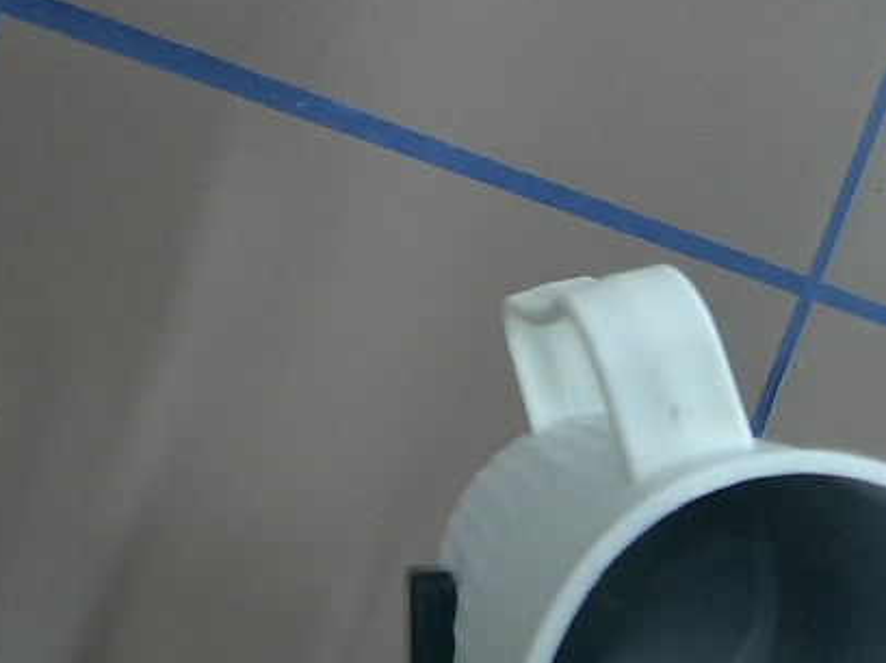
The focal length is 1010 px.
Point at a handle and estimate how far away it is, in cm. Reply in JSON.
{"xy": [622, 347], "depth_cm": 15.2}
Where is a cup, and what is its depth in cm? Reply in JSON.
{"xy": [648, 557], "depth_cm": 20.6}
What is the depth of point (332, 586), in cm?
39.8
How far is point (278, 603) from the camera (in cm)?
38.9
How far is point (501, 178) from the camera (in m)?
0.396
